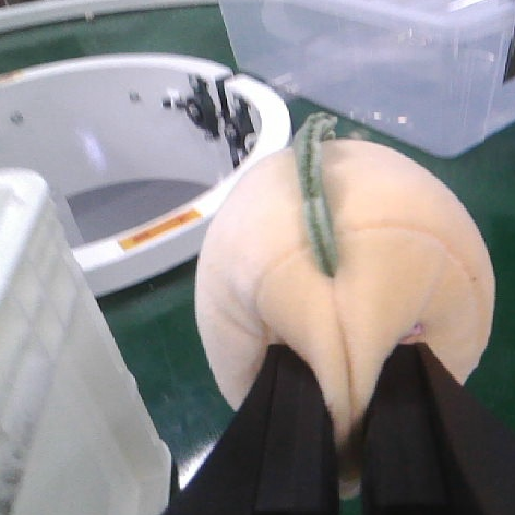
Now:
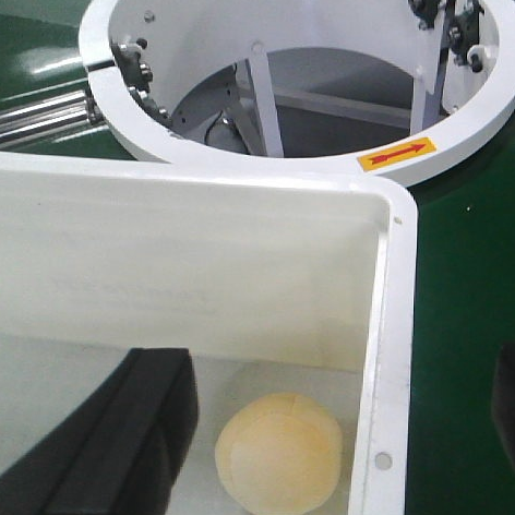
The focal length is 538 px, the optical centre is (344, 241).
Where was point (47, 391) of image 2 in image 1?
out of view
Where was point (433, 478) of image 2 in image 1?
out of view
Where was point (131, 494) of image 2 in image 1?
on the gripper
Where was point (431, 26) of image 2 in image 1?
[216, 134]
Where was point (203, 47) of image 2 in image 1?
out of view
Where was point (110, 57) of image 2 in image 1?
out of view
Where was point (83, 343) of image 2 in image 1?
out of view
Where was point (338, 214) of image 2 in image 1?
out of view
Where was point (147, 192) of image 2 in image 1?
out of view
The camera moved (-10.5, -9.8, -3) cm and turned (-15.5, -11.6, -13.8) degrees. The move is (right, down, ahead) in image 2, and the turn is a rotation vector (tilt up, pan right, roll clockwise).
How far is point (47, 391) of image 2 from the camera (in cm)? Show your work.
Same point in image 1: out of view, so can't triangulate
Depth: about 44.9 cm
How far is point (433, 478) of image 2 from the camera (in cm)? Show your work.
Same point in image 1: out of view, so can't triangulate
Depth: about 40.6 cm
